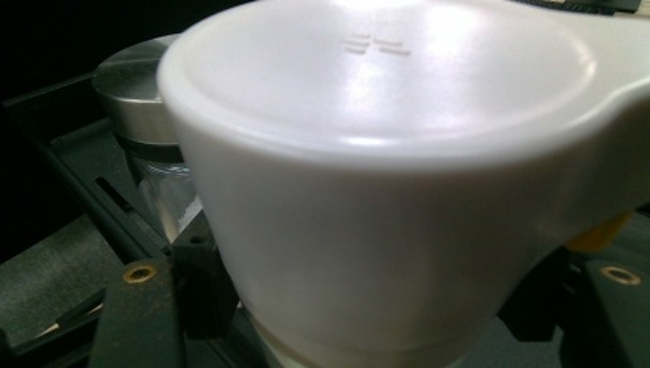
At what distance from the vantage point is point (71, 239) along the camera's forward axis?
4.095ft

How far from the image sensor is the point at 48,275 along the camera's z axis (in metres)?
1.135

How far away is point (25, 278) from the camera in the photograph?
1128 millimetres

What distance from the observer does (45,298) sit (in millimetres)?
1072

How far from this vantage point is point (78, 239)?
1248 millimetres

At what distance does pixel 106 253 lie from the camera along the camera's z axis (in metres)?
1.201
